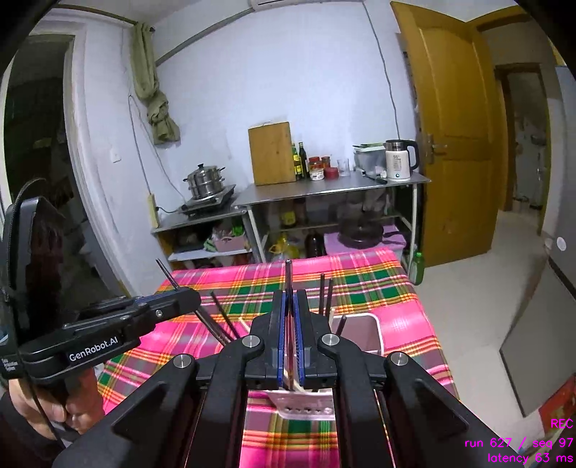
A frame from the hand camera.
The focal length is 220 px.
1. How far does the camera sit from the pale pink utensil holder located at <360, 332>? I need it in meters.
0.27
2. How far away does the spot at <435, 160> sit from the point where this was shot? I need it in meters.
1.09
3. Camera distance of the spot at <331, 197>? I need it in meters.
1.56
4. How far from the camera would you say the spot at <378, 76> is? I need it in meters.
1.19
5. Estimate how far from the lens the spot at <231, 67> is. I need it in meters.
1.26
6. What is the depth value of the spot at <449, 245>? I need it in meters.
1.36
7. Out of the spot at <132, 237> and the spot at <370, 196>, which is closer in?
spot at <132, 237>
